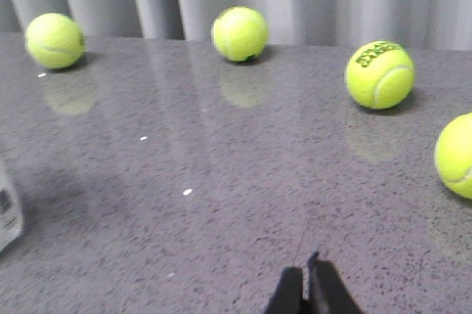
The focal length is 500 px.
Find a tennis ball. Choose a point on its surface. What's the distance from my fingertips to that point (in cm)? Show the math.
Where the fingertips would meet: at (310, 301), depth: about 11.7 cm
Tennis ball: at (53, 37), depth: about 60.0 cm
Ahead = object depth - fingertip depth = 60.0 - 11.7 = 48.3 cm
Right of the fingertips: about -30.2 cm
Down from the fingertips: about -18.4 cm
Straight-line distance = sqrt(ahead^2 + right^2 + down^2) = sqrt(48.3^2 + (-30.2)^2 + (-18.4)^2) = 59.9 cm
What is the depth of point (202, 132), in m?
0.491
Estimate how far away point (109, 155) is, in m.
0.461
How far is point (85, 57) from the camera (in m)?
0.680
